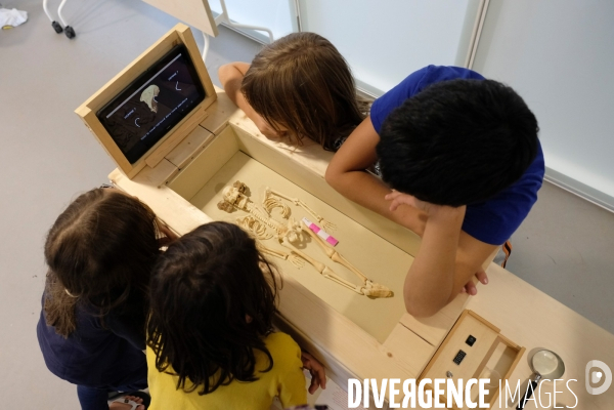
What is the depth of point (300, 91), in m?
1.084
